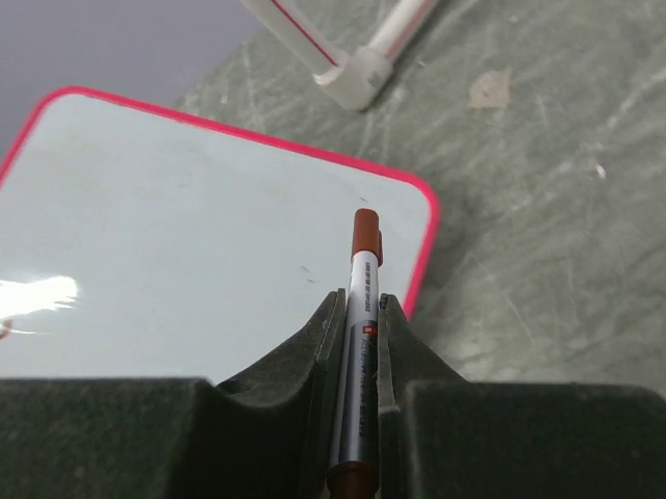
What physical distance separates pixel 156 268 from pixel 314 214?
98 mm

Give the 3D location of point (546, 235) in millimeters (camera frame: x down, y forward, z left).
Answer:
(-8, 238, -118)

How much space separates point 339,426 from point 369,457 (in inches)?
0.40

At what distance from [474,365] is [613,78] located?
186mm

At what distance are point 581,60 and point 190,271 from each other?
10.68 inches

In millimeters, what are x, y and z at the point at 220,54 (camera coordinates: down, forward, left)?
(-268, 637, 154)

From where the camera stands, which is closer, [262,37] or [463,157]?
[463,157]

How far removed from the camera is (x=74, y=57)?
0.636 metres

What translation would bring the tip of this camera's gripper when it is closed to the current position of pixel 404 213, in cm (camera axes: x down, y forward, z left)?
(-3.9, 11.0, -3.1)

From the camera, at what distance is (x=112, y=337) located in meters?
0.269

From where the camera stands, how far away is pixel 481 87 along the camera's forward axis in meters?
0.307

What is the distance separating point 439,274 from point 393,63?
209 millimetres

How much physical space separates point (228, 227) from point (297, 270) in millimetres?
51

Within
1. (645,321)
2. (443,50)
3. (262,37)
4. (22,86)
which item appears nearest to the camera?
(645,321)

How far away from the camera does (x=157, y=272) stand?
27.5cm

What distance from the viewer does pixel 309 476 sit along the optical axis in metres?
0.072

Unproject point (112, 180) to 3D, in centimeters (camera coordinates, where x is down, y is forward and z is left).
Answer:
(-4.3, 29.8, 13.7)

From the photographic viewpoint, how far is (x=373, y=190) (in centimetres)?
26.6

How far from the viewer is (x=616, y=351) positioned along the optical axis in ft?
0.638

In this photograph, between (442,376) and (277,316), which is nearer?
(442,376)

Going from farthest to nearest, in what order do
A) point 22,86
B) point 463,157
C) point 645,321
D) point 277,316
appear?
point 22,86, point 463,157, point 277,316, point 645,321

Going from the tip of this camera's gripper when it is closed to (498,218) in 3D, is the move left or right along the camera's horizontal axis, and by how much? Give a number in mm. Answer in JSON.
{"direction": "right", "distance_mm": 89}

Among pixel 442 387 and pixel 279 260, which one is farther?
pixel 279 260

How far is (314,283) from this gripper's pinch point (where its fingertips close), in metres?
0.110

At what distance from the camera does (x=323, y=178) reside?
0.274 metres

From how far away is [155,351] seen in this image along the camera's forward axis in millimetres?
262

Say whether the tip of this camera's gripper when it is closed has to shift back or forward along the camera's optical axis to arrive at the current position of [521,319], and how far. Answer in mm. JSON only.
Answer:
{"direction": "forward", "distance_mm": 81}
